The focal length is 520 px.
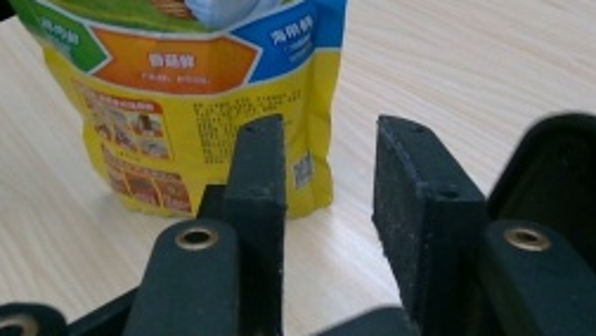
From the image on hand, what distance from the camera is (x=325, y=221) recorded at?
0.961ft

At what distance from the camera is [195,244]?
0.224 feet

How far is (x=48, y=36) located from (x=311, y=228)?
164 mm

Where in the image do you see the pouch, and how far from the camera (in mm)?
(176, 41), 202 mm

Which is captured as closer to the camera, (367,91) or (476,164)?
(476,164)

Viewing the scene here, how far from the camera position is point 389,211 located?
0.323ft

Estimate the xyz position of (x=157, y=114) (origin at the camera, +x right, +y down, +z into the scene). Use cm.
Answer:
(-6.4, -2.4, 23.1)

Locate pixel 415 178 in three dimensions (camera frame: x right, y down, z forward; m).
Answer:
(0.019, 0.002, 0.083)

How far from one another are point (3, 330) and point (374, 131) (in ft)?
0.96

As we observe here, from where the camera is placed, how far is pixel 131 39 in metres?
0.21

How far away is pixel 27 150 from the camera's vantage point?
0.34 metres

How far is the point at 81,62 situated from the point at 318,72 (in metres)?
0.10

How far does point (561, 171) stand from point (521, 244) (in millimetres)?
64

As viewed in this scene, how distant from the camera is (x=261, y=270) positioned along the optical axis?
7.3cm

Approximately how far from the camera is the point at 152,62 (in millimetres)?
212

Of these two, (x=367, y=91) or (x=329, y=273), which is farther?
(x=367, y=91)

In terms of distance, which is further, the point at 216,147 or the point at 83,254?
the point at 83,254

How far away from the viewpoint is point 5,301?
0.27 metres
